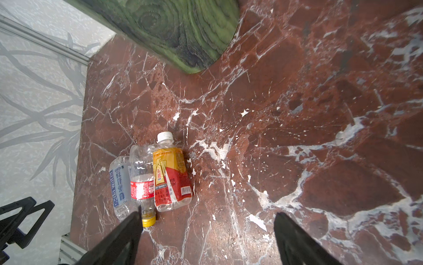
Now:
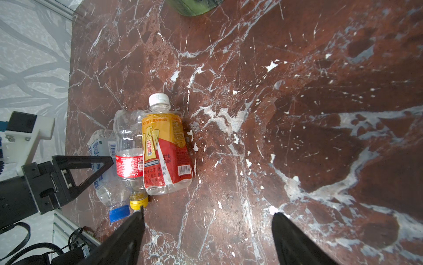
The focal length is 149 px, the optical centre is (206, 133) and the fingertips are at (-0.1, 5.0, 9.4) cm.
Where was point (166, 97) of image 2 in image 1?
[170, 134]
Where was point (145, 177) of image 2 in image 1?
[156, 198]
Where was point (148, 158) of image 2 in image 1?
[158, 182]
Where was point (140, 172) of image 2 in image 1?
[150, 194]
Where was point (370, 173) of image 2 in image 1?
[309, 186]
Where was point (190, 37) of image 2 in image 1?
[187, 88]
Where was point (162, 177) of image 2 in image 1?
[169, 197]
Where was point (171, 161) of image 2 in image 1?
[176, 184]
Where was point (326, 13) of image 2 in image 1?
[275, 81]
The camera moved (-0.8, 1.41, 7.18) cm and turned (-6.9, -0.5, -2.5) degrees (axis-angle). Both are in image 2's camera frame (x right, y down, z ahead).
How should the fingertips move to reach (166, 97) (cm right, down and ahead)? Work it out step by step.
In image 1: (170, 134)
Lens distortion: small, but non-square pixels can throw off triangulation
Estimated depth ≈ 23.0 cm
Right of the camera ≈ -6.1 cm
Down from the camera ≈ -5.2 cm
From the fingertips = (right, down, depth) - fingertips = (-6.1, -5.2, 23.0) - (-0.1, 5.0, 9.4) = (-6.0, -10.2, 13.6) cm
Between the fingers? no
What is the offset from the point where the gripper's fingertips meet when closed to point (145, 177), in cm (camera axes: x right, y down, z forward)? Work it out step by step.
In image 1: (156, 198)
Lens distortion: small
Without the rotation = (156, 198) rotated by (6.9, 0.5, 2.5) degrees = (157, 175)
Shift in x = 157 - 145 = 12 px
Pixels from centre = 157 - 206 = -49 px
Depth = (focal length * move right - pixels from centre * move ahead) / shift = (149 * (-0.8) - (-49) * 7.18) / 12 = (-119.2 - (-351.82)) / 12 = 232.62 / 12 = 19.4 cm
Right of the camera ≈ -7.8 cm
Down from the camera ≈ 5.3 cm
From the fingertips = (right, down, depth) - fingertips = (-7.8, 5.3, 19.4) - (-0.1, 5.0, 9.4) = (-7.7, 0.3, 10.0) cm
Between the fingers? no
